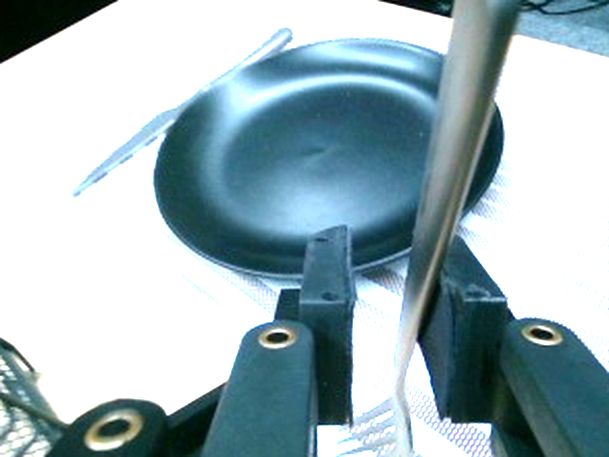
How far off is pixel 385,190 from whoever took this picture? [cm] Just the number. 26.1
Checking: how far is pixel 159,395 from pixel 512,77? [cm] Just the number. 30.4
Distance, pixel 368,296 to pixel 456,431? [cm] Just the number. 7.5
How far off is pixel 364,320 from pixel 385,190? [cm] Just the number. 8.1
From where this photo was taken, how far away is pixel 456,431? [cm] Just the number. 18.1
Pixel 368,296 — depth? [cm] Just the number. 22.9
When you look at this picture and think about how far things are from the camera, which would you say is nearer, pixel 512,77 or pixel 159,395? pixel 159,395
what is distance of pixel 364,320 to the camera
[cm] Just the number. 22.1
